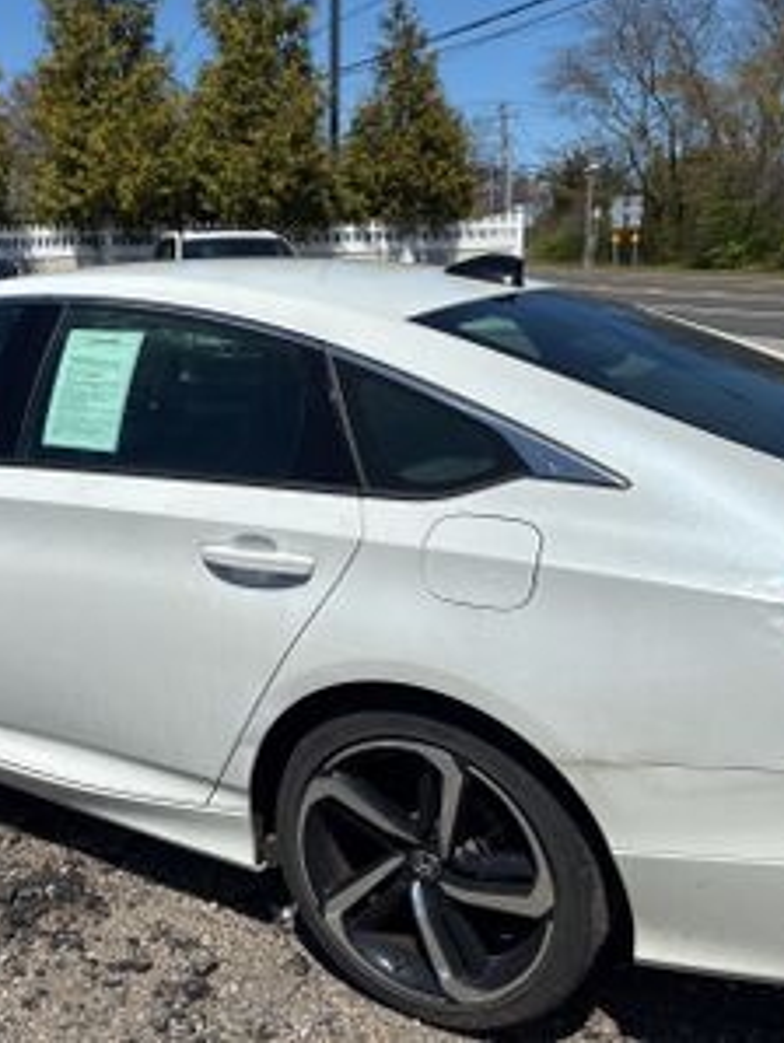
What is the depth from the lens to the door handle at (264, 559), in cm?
197.0
